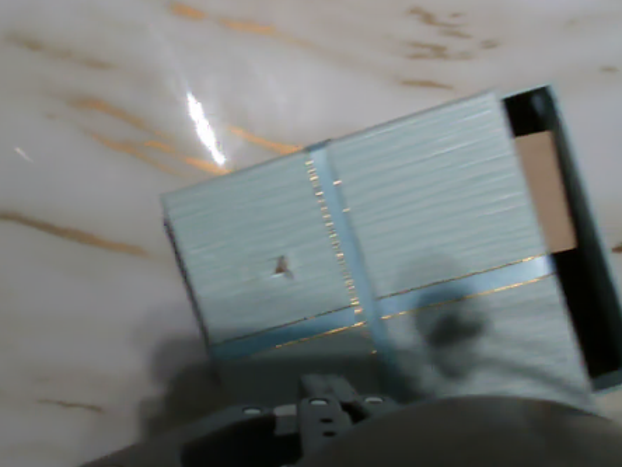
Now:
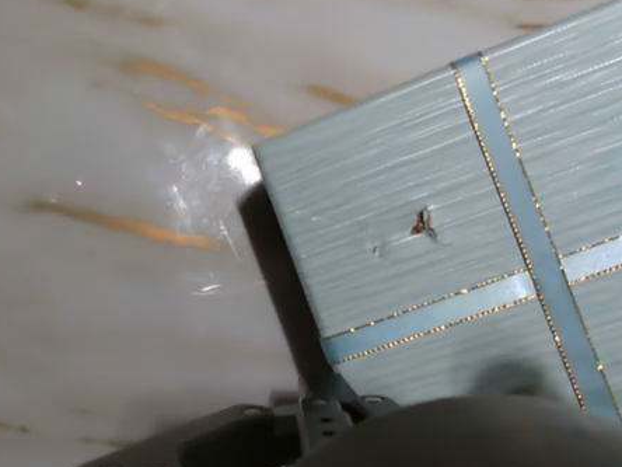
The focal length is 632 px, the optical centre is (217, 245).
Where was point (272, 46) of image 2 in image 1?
[199, 90]
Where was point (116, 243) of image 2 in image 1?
[67, 249]
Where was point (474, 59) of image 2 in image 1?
[323, 146]
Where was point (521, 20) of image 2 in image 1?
[406, 77]
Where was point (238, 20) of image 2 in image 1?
[172, 66]
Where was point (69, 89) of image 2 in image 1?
[30, 120]
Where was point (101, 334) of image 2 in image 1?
[53, 320]
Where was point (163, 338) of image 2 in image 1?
[102, 326]
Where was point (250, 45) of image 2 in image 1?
[181, 88]
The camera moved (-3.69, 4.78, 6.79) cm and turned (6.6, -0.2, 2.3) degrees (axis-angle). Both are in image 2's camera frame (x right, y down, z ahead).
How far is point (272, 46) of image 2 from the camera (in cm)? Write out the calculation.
Same point in image 1: (199, 90)
Lens distortion: small
Corrected for the turn = (199, 90) rotated by (-6.6, 0.2, -2.3) degrees = (197, 166)
Shift in y = 166 − 46 = 120 px
Pixels from centre = 166 − 245 = -79 px
Depth = (focal length × move down − pixels from centre × move ahead) / shift = (632 × 4.78 − (-79) × 6.79) / 120 = (3020.96 − (-536.41)) / 120 = 3557.37 / 120 = 29.6 cm
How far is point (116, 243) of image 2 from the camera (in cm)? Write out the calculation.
Same point in image 1: (67, 249)
Lens distortion: small
Corrected for the turn = (67, 249) rotated by (-6.6, 0.2, -2.3) degrees = (70, 328)
Shift in y = 328 − 243 = 85 px
Pixels from centre = 328 − 245 = 83 px
Depth = (focal length × move down − pixels from centre × move ahead) / shift = (632 × 4.78 − 83 × 6.79) / 85 = (3020.96 − 563.57) / 85 = 2457.39 / 85 = 28.9 cm
